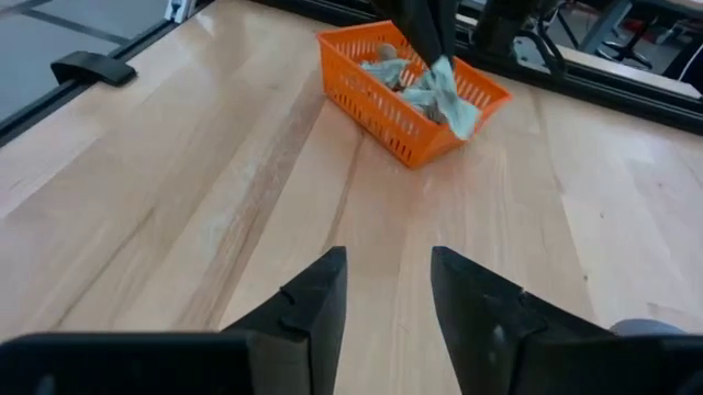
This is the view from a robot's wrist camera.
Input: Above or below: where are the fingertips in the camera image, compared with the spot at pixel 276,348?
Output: above
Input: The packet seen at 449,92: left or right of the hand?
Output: right
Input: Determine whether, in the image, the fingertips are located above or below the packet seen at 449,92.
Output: below
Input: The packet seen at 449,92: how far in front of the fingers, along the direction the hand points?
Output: 13.4 centimetres
